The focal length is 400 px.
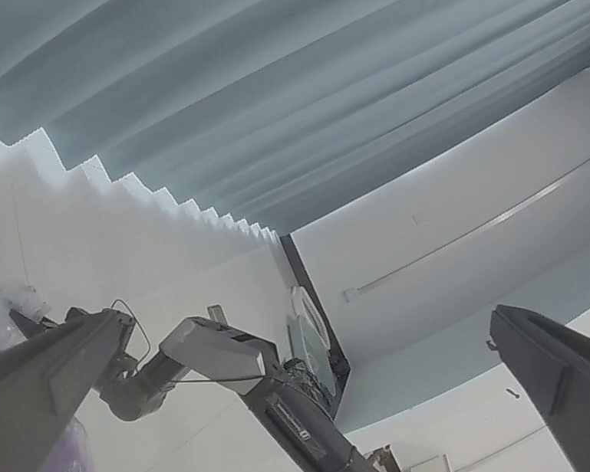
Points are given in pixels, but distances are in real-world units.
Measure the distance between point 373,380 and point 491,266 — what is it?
3.724 feet

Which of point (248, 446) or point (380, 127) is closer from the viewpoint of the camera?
point (248, 446)

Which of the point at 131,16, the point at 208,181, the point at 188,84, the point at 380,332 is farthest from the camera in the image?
the point at 380,332

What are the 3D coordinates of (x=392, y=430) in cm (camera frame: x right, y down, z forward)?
(40.6, 84.8, 167.5)

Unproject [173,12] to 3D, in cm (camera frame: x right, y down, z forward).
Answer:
(-22.1, -38.5, 60.7)

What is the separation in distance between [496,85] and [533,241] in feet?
4.240

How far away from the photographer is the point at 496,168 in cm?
266.1

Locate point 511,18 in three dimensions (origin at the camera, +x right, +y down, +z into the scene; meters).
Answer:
(0.805, -0.748, 1.181)

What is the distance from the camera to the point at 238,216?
83.50 inches

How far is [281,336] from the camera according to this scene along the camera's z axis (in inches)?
83.16

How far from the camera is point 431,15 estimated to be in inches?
37.39

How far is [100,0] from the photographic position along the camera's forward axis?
47.4cm

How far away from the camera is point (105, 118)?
0.844 m

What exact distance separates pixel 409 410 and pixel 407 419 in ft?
0.144

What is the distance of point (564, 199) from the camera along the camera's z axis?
8.355 ft

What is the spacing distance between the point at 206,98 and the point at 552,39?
5.644 feet

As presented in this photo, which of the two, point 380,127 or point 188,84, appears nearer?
point 188,84

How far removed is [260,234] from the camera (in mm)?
2551

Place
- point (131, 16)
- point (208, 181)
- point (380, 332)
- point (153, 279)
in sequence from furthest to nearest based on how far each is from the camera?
point (380, 332) → point (208, 181) → point (153, 279) → point (131, 16)

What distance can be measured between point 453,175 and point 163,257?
7.145ft

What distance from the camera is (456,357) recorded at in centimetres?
198.3

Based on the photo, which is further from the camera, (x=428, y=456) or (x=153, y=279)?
(x=428, y=456)

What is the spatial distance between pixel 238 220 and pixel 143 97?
137.1cm
